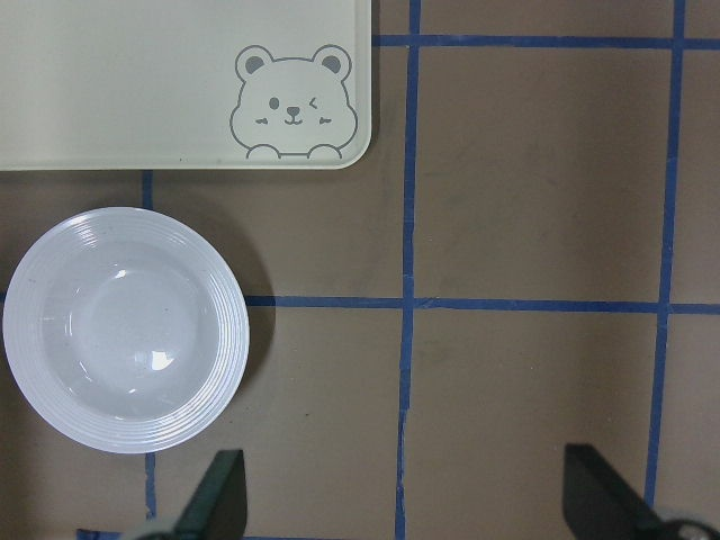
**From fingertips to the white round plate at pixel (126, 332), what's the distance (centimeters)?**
40.6

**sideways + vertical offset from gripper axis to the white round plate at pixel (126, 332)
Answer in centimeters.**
left: 23.7; down: 3.4

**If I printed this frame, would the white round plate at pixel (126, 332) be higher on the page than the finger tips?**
yes

